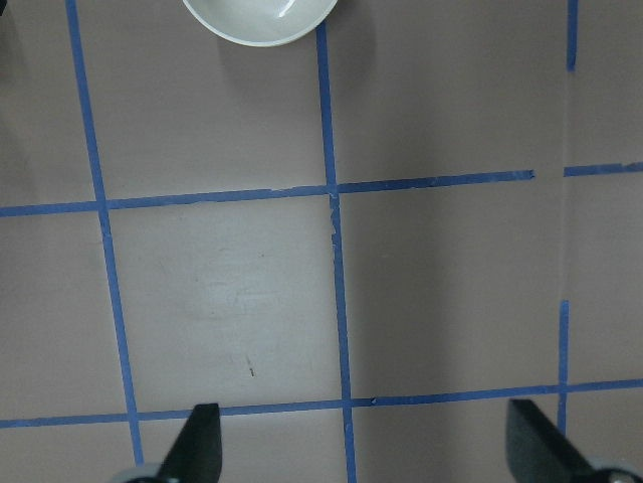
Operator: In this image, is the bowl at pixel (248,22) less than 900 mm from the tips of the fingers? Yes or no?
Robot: yes
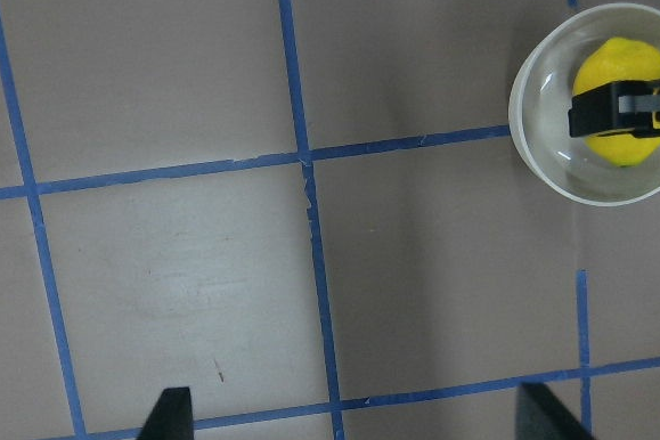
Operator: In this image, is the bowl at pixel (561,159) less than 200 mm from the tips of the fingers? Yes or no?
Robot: no
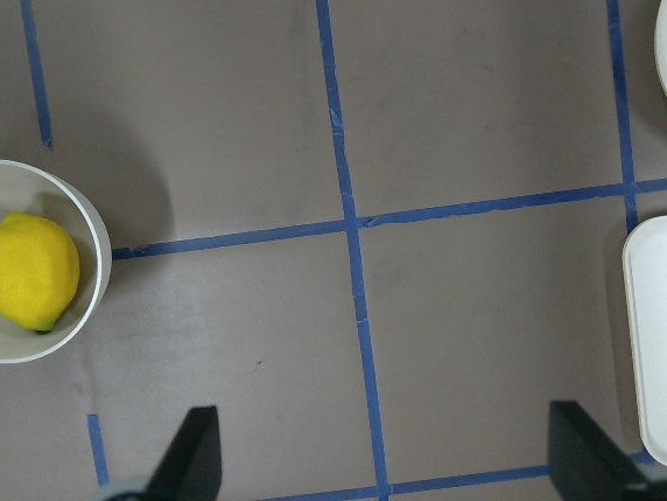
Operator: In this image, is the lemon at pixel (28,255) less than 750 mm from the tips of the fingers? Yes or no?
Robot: yes
